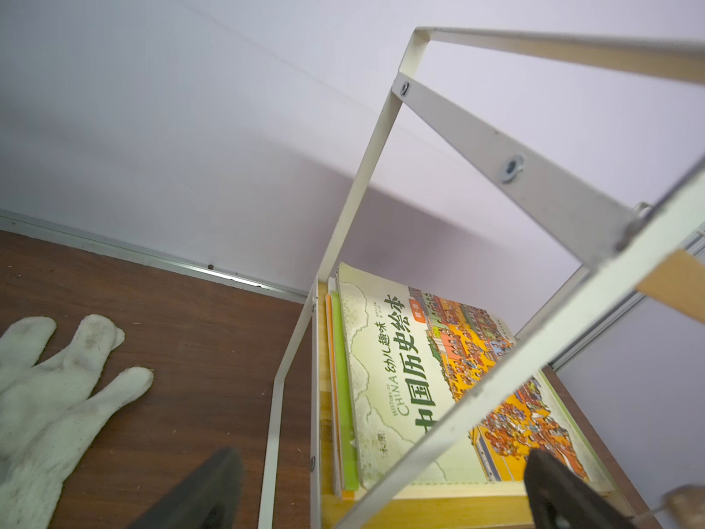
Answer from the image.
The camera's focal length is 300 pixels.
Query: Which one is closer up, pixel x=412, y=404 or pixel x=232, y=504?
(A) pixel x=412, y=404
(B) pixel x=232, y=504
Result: (B) pixel x=232, y=504
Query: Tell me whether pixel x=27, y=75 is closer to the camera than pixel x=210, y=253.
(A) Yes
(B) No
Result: (A) Yes
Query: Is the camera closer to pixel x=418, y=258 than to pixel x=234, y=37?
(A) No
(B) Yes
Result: (A) No
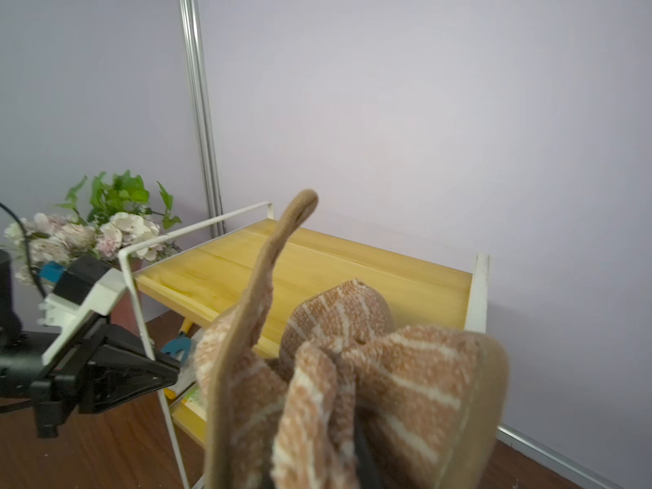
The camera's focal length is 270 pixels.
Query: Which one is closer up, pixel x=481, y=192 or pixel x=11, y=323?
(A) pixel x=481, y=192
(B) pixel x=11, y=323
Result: (B) pixel x=11, y=323
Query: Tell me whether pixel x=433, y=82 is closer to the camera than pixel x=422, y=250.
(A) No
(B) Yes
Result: (B) Yes
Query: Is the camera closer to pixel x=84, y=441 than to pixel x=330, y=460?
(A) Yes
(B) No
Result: (B) No
